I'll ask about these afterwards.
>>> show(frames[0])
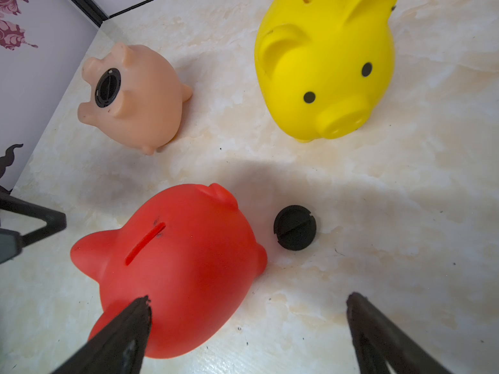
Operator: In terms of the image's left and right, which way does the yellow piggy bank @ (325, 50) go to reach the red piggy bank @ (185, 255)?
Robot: Left
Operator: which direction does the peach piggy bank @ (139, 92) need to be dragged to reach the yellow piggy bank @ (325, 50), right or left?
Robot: Right
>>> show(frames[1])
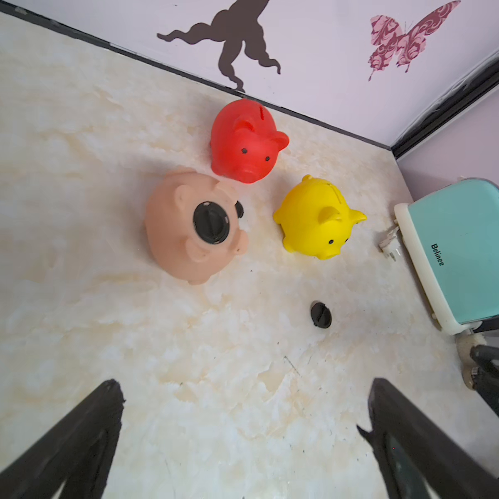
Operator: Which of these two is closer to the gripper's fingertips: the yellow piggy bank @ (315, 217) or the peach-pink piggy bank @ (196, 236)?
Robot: The peach-pink piggy bank
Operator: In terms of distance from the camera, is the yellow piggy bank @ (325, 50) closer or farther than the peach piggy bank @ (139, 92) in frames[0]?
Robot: Closer
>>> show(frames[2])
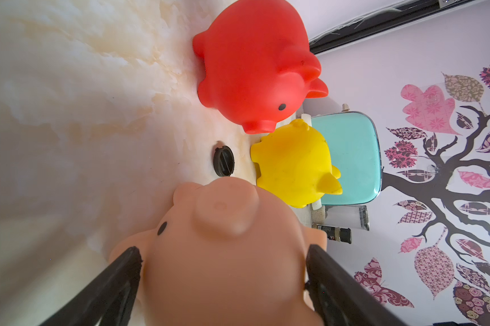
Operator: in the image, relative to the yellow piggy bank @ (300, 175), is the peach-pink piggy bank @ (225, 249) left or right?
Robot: Left
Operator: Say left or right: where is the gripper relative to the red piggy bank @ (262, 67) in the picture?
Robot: Left
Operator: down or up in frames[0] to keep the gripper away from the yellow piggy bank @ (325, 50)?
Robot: Down
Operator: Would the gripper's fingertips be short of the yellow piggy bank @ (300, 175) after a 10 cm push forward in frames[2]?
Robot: Yes
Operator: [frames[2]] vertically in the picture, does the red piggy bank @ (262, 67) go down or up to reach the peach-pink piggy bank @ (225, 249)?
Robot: Down
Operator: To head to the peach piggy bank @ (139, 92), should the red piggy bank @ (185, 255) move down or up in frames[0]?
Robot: Up
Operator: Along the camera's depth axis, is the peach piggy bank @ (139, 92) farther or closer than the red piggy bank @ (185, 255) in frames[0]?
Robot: Farther
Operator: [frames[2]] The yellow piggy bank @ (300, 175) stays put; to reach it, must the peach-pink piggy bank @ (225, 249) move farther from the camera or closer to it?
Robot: Farther
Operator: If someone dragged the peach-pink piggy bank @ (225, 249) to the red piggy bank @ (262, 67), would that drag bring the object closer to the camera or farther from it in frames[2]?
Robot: Farther
